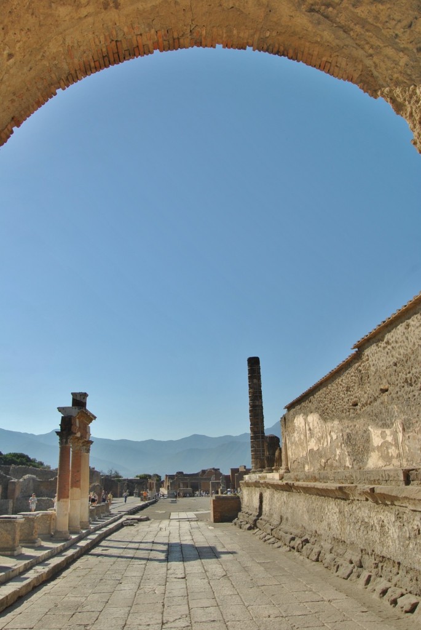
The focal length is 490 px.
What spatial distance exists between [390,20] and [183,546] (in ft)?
38.3

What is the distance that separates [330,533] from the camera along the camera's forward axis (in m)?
8.50

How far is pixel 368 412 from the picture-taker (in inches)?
304

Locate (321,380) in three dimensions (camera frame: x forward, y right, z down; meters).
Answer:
(9.76, 2.19, 1.29)

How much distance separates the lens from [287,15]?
3699 millimetres

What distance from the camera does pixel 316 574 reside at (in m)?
7.89

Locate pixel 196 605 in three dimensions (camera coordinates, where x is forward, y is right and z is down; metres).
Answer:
(6.38, -0.18, 3.74)

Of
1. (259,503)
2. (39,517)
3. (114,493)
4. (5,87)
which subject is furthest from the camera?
(114,493)

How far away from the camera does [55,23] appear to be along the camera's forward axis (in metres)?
3.60

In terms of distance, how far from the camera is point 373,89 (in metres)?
3.81

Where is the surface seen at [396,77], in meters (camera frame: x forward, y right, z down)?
(3.58, 1.35, -1.72)

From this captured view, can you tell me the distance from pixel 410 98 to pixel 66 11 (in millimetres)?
2545

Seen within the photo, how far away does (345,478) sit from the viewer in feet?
27.1

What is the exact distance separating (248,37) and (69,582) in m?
8.14

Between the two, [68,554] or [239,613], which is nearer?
[239,613]

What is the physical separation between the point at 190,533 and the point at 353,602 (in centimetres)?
949

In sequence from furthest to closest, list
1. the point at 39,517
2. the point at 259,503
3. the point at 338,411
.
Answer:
the point at 259,503, the point at 39,517, the point at 338,411

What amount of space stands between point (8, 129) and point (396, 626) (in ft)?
19.6

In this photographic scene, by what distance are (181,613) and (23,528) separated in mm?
5719

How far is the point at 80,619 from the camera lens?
5.84 meters

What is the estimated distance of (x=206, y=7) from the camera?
12.3ft

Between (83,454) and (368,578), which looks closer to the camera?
(368,578)

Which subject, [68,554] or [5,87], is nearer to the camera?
[5,87]
